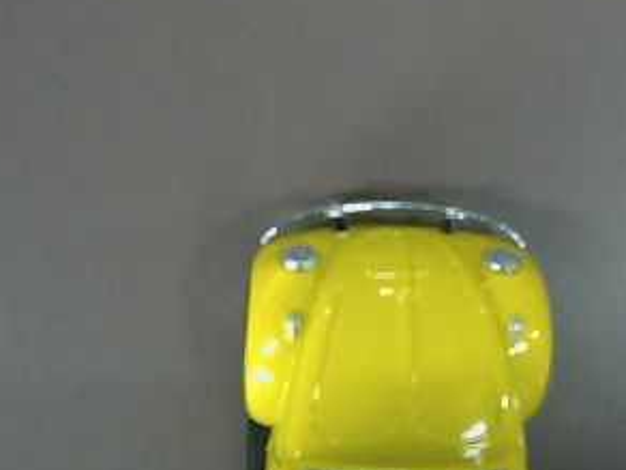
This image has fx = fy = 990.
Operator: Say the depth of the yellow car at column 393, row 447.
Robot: 14.0 cm
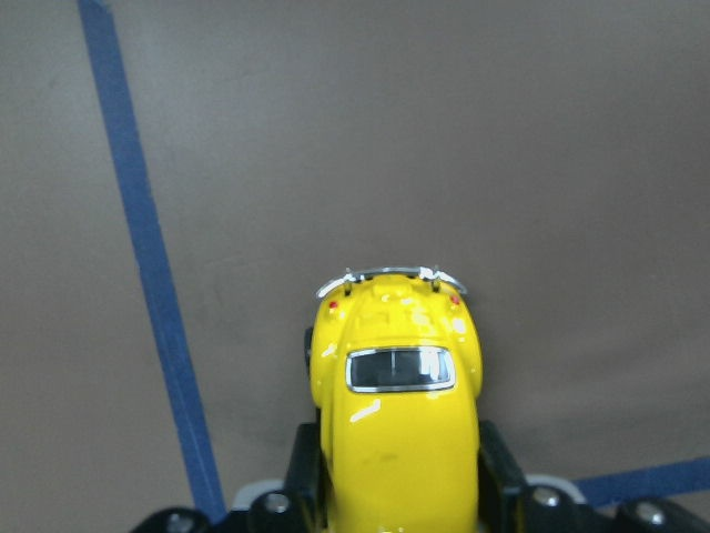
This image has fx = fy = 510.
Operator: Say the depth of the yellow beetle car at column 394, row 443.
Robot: 12.3 cm
